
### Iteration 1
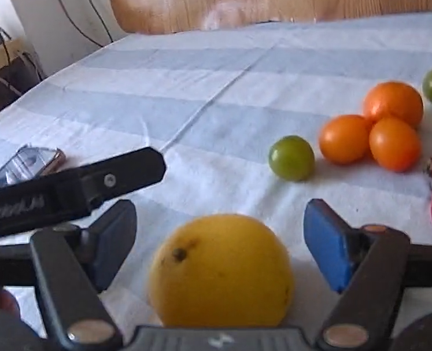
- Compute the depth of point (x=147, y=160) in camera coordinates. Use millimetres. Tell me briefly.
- Looking through the camera, point (x=147, y=160) is about 187 mm away.
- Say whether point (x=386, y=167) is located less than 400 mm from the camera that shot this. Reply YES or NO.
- YES.

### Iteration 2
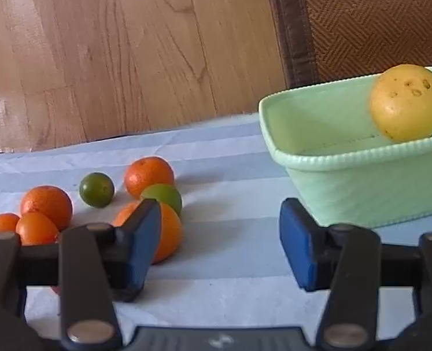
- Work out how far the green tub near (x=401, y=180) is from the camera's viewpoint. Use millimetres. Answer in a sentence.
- The green tub near (x=401, y=180) lies at roughly 209 mm from the camera.
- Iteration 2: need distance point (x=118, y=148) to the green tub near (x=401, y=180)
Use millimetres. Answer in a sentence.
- The green tub near (x=401, y=180) lies at a distance from point (x=118, y=148) of about 357 mm.

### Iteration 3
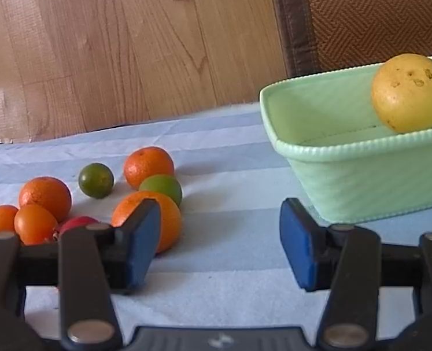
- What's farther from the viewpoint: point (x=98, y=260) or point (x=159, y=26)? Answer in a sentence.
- Between point (x=159, y=26) and point (x=98, y=260), the one that lies farther from the camera is point (x=159, y=26).

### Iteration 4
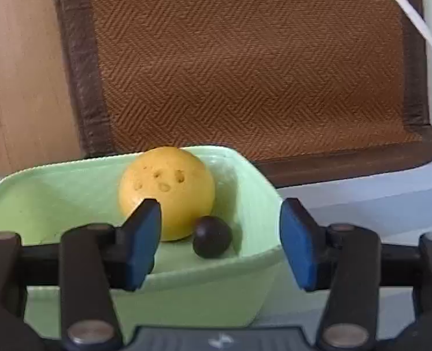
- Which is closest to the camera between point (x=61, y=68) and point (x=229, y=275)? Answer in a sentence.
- Out of point (x=61, y=68) and point (x=229, y=275), closest to the camera is point (x=229, y=275).
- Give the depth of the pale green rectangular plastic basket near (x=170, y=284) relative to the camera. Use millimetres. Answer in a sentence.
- Relative to the camera, the pale green rectangular plastic basket near (x=170, y=284) sits at a depth of 167 mm.

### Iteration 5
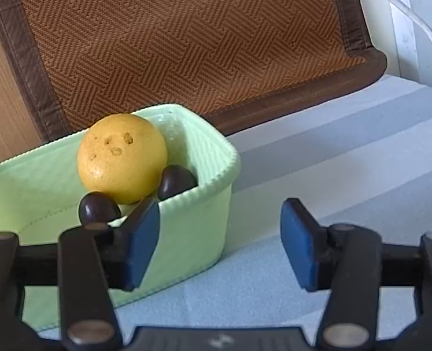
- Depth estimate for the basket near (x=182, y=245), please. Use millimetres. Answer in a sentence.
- The basket near (x=182, y=245) appears at a camera distance of 200 mm.
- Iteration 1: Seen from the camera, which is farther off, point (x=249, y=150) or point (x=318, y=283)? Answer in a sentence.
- Out of point (x=249, y=150) and point (x=318, y=283), the one further from the camera is point (x=249, y=150).
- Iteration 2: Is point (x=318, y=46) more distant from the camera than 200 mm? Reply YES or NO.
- YES.
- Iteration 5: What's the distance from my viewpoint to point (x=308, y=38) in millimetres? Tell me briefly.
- From the lens, point (x=308, y=38) is about 457 mm away.
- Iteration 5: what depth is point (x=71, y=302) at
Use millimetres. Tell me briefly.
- The camera's distance to point (x=71, y=302) comes out to 68 mm.
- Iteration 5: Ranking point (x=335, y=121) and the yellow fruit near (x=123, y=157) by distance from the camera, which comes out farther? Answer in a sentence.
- Measured from the camera, the farther of point (x=335, y=121) and the yellow fruit near (x=123, y=157) is point (x=335, y=121).
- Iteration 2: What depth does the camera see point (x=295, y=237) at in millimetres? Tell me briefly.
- The range from the camera to point (x=295, y=237) is 111 mm.
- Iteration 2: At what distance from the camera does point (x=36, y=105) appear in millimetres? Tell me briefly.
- The depth of point (x=36, y=105) is 557 mm.
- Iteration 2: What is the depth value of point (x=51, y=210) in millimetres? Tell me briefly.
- Point (x=51, y=210) has a depth from the camera of 294 mm.
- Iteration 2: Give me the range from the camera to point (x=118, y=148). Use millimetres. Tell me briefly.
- Looking through the camera, point (x=118, y=148) is about 496 mm away.
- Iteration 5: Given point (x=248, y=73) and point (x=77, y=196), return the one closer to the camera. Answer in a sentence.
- Weighing point (x=248, y=73) against point (x=77, y=196) for camera distance, the nearer is point (x=77, y=196).
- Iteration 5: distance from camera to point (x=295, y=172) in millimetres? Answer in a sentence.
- Seen from the camera, point (x=295, y=172) lies at a depth of 283 mm.
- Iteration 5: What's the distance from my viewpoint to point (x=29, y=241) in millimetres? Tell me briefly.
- In camera coordinates, point (x=29, y=241) has a depth of 294 mm.
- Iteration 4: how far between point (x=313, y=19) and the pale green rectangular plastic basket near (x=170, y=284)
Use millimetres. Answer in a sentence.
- The segment joining point (x=313, y=19) and the pale green rectangular plastic basket near (x=170, y=284) has a length of 330 mm.
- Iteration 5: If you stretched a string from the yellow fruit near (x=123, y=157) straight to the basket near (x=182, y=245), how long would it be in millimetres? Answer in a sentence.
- The vector from the yellow fruit near (x=123, y=157) to the basket near (x=182, y=245) has a length of 96 mm.
